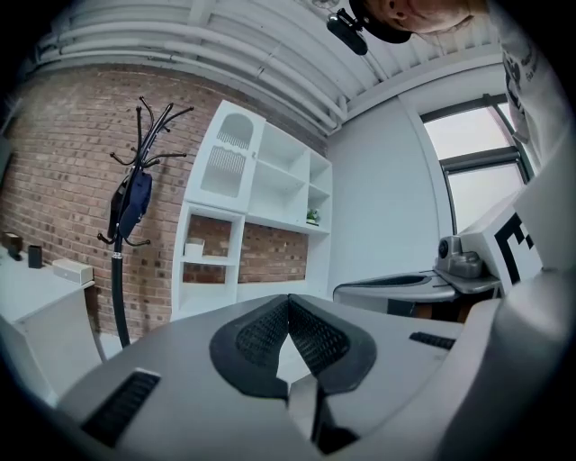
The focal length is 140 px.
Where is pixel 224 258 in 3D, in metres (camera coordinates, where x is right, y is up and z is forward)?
(-0.349, -0.169, 0.696)

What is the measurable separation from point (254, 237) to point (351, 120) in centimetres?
191.9

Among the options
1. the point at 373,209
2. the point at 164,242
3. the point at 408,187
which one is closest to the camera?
the point at 164,242

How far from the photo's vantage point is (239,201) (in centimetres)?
66.6

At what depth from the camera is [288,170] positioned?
3.942 feet

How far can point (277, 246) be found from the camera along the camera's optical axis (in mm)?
1179

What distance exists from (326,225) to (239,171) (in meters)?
0.799

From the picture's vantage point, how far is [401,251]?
0.923 m

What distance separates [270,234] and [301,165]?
2.086 ft

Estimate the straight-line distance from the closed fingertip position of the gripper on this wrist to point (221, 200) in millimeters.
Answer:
631

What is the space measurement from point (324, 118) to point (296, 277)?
1.772m

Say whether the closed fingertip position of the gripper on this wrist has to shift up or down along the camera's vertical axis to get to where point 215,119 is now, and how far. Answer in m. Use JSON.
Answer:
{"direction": "up", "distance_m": 0.662}

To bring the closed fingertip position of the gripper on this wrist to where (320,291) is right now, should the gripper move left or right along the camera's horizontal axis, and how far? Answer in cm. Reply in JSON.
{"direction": "right", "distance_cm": 26.7}

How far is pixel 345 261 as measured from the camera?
131.9 cm

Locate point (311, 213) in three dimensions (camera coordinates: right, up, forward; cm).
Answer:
(20.2, 12.2, 116.8)

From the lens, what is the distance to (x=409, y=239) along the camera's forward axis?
0.891 metres

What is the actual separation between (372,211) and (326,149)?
1.151 m

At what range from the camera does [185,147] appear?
76.1cm

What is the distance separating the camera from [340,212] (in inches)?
57.22

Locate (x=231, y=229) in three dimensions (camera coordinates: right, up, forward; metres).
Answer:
(-0.372, -0.008, 0.857)

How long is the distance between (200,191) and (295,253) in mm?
970

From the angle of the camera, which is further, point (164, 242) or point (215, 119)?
point (164, 242)

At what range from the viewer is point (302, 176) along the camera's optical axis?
1.026m

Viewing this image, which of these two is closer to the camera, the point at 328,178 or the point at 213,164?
the point at 213,164

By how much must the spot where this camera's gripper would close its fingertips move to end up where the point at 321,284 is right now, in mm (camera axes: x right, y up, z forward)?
(274, -424, 983)

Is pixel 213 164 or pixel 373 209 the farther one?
pixel 373 209

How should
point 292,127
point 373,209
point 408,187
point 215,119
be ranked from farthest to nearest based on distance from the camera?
1. point 292,127
2. point 373,209
3. point 408,187
4. point 215,119
